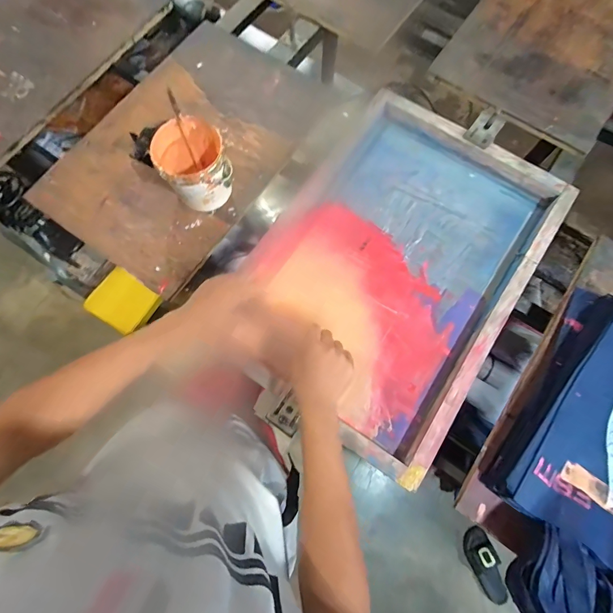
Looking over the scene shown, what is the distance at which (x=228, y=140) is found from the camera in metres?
0.77

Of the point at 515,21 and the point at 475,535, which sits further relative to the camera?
the point at 475,535

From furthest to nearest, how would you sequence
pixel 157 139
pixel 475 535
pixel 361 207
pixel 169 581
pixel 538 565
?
pixel 475 535 → pixel 361 207 → pixel 157 139 → pixel 538 565 → pixel 169 581

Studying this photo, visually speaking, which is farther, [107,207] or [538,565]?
[107,207]

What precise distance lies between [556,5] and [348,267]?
3.021 feet

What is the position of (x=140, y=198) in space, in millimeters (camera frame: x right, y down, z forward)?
(-352, -230, 738)

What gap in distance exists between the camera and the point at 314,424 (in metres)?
0.46

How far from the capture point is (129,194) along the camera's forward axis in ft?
2.44

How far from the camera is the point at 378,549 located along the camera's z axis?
142.4 centimetres

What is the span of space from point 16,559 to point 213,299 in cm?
35.9

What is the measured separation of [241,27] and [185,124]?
61.6 centimetres

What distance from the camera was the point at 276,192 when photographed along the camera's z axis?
29.22 inches

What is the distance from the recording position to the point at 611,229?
5.188ft

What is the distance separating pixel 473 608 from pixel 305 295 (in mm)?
1423

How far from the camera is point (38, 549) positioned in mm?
229

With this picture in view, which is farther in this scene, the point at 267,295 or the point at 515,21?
the point at 515,21

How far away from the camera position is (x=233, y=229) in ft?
2.35

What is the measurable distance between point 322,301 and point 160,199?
0.41 metres

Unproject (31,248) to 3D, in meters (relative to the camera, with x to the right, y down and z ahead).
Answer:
(-1.225, -0.259, 1.546)

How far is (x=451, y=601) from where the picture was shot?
1306 millimetres

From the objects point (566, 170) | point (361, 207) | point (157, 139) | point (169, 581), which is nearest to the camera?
point (169, 581)

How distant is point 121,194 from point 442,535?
1601 mm

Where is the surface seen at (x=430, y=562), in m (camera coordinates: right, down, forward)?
(0.486, 1.004, 1.361)
